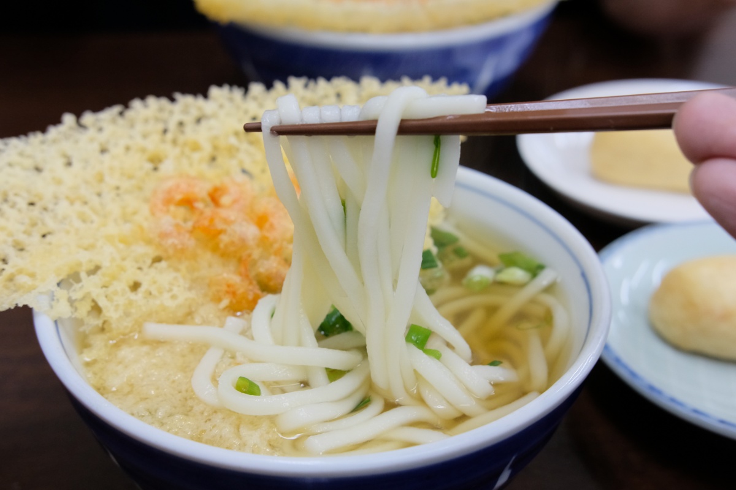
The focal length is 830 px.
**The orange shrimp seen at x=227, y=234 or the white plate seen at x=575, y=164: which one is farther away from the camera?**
The white plate

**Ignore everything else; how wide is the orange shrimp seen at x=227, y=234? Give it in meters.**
0.047 m

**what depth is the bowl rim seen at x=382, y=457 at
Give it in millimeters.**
202 mm

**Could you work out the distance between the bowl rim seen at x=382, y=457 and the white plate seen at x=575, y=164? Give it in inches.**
10.1 in

